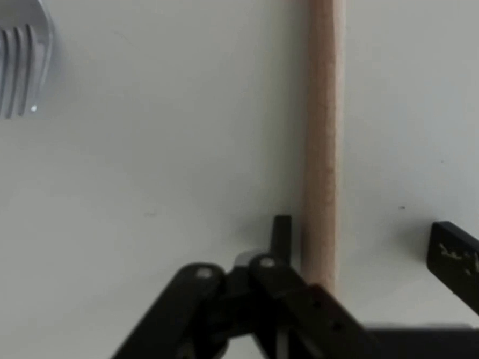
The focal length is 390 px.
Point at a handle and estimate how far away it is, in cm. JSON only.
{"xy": [321, 134], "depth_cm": 15.4}
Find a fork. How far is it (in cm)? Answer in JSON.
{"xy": [17, 59], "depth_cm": 15.6}
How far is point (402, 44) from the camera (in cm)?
14.8
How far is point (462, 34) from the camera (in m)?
0.146
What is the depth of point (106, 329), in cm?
18.1
